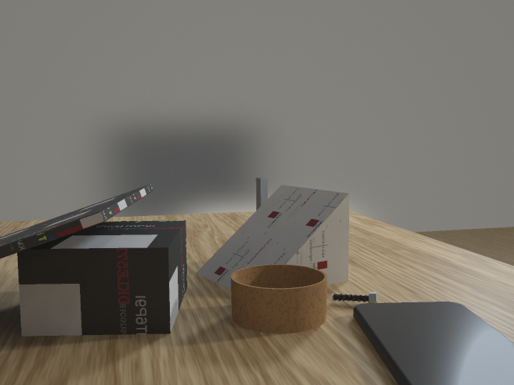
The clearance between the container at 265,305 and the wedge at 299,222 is 0.4 inches.
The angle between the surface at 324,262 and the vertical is 0 degrees.
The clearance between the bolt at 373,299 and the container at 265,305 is 0.6 inches.
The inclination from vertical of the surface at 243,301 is 1 degree.
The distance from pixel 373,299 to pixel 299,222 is 3.9 inches.
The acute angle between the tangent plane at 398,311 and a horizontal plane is 0 degrees.
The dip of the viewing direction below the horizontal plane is 6 degrees.
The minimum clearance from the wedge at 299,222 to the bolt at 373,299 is 1.4 inches.
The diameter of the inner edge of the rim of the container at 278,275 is 2.4 inches.
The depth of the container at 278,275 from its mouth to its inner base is 0.9 inches.
